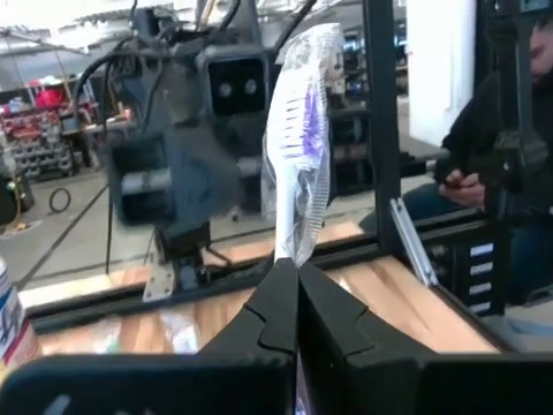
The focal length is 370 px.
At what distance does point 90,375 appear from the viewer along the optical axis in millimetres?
34

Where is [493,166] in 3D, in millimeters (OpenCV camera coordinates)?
(396, -75, 694)

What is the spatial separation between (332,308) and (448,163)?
1.074m

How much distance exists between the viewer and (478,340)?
1.498ft

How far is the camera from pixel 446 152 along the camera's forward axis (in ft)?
3.277

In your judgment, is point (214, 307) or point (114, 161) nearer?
point (114, 161)

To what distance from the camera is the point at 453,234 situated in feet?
2.237

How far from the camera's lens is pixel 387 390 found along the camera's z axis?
0.046 meters

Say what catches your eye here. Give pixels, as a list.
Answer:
- plastic-wrapped toothbrush (297, 150)

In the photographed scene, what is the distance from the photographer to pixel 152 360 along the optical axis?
0.114 feet

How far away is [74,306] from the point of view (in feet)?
2.073

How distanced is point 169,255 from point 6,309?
0.240m

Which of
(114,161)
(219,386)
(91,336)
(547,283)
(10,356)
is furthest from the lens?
(547,283)

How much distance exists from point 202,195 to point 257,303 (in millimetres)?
155

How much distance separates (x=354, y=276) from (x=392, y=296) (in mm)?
82

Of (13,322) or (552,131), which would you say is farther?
(552,131)

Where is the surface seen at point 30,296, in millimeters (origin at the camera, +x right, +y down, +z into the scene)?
(-474, 172, 691)

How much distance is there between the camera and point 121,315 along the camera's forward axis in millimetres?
611
